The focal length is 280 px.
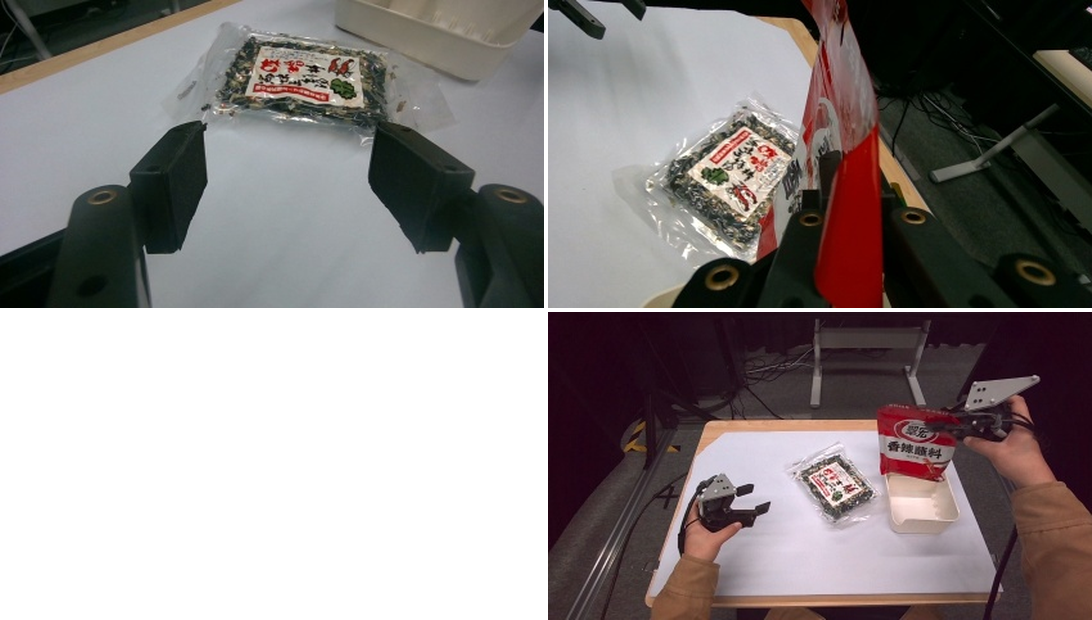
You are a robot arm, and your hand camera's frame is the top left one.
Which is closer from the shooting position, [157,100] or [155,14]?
[157,100]

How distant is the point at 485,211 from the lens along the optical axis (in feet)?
0.219

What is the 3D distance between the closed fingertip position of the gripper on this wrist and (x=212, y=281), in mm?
123

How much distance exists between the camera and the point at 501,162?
0.258m

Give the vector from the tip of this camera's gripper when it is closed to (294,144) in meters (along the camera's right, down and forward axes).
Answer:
(0.016, -0.005, 0.154)

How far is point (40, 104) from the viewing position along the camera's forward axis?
284 millimetres

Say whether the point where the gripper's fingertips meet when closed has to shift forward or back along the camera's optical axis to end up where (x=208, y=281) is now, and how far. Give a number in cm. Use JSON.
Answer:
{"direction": "forward", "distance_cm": 7.4}

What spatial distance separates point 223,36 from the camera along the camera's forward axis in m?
0.358

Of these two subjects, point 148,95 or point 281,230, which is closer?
point 281,230

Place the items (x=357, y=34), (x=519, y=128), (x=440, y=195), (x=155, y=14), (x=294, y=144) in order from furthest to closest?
(x=155, y=14) → (x=357, y=34) → (x=519, y=128) → (x=294, y=144) → (x=440, y=195)

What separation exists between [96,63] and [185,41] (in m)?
0.111

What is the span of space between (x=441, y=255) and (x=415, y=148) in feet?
0.515

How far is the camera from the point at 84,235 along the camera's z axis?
60 mm

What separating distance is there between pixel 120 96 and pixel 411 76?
325mm

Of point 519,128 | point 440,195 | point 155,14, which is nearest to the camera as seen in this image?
point 440,195

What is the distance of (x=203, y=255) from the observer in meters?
0.192

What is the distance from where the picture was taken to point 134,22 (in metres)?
1.782

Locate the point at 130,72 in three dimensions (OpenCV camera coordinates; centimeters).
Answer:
(-16.6, -9.6, 32.4)

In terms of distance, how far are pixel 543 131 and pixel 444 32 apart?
14.5cm

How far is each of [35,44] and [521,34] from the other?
176.1 centimetres

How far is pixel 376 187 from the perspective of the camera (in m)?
0.105

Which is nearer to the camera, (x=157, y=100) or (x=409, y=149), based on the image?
(x=409, y=149)

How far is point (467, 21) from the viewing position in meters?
0.398

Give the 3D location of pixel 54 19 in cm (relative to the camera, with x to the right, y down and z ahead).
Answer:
(-130.1, -80.6, 165.4)

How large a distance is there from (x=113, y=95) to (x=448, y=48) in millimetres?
380

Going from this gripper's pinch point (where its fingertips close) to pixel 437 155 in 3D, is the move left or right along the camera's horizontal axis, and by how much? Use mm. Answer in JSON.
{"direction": "right", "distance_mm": 44}

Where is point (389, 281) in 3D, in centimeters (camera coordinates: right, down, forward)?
(7.9, 8.6, 18.6)
